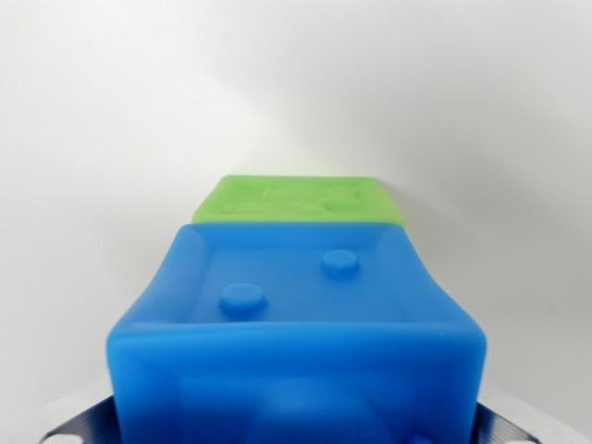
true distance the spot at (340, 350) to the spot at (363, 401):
0.010 metres.
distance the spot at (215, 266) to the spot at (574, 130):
0.134 metres.
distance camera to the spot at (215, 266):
0.093 metres.
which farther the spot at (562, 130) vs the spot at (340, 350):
The spot at (562, 130).
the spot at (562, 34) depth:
0.151 metres.
